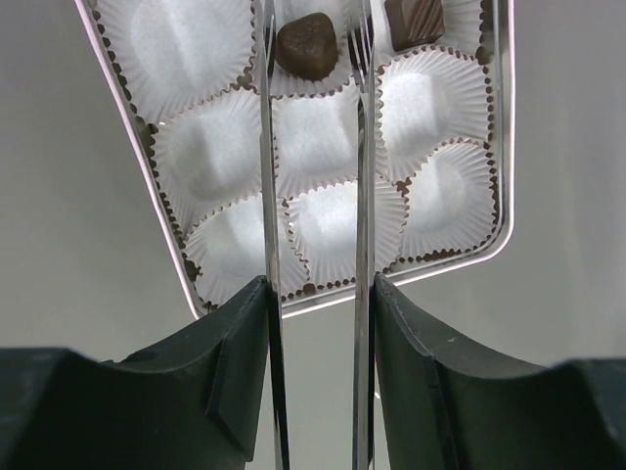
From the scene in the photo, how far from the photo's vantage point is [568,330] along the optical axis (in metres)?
0.326

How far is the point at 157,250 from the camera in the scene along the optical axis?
0.767 ft

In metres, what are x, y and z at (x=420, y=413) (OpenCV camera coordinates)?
(0.020, 0.035, 0.075)

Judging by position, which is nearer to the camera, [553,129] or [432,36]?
[432,36]

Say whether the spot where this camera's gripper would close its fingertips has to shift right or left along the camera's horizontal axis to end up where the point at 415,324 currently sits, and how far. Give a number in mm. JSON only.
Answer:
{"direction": "right", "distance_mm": 23}

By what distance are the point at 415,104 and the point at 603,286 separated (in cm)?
23.8

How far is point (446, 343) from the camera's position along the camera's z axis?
0.272 feet

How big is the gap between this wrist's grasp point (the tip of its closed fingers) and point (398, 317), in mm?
53

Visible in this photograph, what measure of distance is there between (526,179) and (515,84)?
0.066 meters

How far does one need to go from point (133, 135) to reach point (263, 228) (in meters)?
0.086

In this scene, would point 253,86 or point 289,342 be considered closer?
point 253,86

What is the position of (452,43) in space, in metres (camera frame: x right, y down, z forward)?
(0.072, -0.103, 0.203)

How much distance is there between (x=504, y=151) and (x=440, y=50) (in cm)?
6.4

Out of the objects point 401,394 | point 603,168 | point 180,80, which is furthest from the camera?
point 603,168

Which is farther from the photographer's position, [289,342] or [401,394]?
[289,342]

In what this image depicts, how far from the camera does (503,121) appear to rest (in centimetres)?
20.3

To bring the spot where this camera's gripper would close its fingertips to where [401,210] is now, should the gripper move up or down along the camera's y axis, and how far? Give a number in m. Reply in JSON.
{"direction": "up", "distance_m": 0.034}

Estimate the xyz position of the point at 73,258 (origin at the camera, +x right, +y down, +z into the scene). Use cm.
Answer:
(-14.6, 1.3, 22.6)

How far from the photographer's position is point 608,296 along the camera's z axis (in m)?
0.321

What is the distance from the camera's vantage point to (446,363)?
6.6cm

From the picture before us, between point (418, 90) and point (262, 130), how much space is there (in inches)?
3.64

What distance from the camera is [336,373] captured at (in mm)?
293

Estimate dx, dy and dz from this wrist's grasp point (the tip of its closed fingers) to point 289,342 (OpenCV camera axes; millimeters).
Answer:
(-22, 57, 126)

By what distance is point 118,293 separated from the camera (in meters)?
0.238

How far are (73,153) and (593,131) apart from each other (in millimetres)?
332

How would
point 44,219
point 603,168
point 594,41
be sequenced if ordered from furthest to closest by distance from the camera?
point 603,168 → point 594,41 → point 44,219

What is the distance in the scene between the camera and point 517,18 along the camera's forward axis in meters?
0.228
